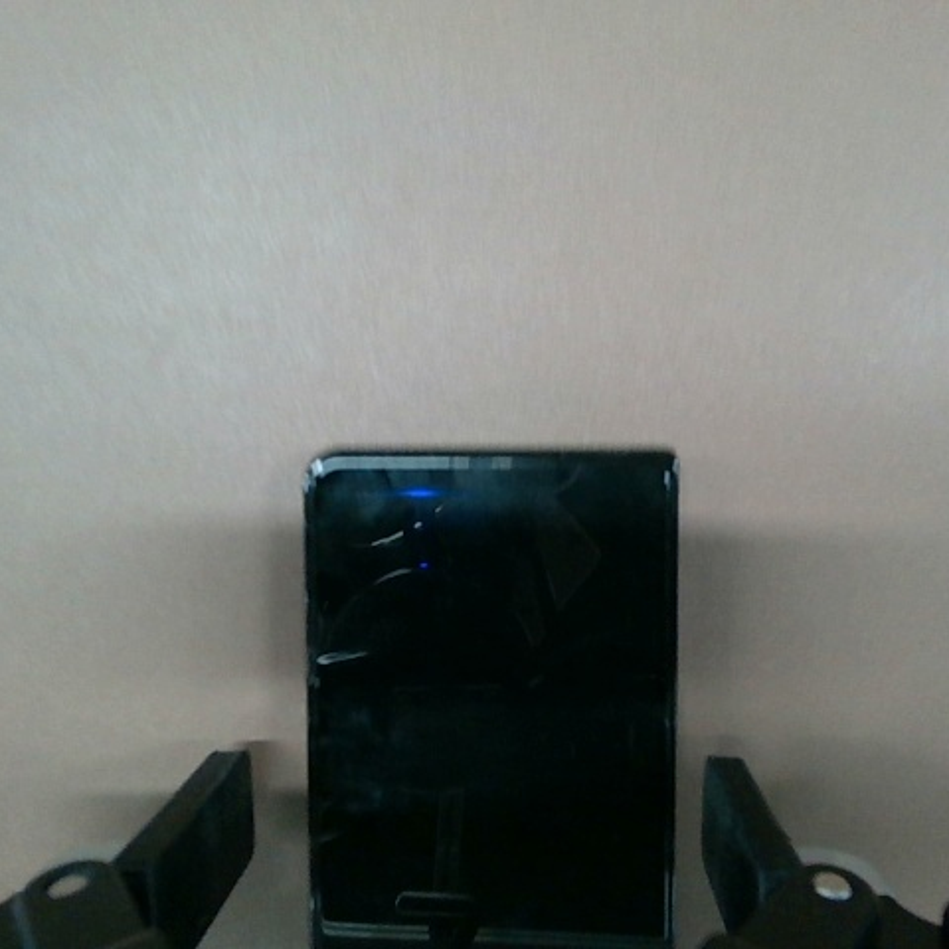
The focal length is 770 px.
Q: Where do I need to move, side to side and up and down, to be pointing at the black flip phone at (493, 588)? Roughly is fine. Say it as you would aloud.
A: Zero centimetres right / five centimetres up.
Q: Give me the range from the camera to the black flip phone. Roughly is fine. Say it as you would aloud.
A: Fourteen centimetres.
